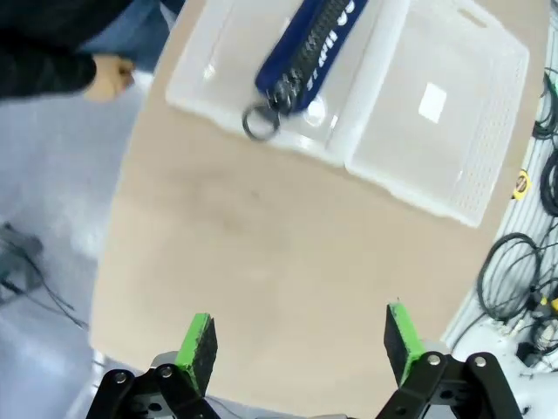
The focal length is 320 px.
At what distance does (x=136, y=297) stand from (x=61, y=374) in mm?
1831

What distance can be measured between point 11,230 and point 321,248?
1.733 m

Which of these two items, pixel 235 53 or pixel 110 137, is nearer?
pixel 235 53

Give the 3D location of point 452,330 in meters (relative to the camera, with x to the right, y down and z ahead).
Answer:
(0.434, 0.290, 0.664)

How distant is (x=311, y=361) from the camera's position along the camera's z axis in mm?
490

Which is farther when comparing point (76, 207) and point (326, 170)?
point (76, 207)

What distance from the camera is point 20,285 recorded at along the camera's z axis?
1.291 metres

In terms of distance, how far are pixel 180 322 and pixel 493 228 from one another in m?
0.541

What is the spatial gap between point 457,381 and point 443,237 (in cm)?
41.0

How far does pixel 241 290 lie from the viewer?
0.452m

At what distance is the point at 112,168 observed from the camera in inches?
49.70

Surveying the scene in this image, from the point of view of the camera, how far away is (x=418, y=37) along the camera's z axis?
1.230 ft

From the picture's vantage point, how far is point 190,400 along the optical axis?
85mm

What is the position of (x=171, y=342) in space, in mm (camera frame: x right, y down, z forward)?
(-176, 212, 470)

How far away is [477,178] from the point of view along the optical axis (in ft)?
1.268

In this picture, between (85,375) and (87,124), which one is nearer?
(87,124)

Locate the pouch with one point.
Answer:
(309, 48)

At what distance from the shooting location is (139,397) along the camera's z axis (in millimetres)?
88
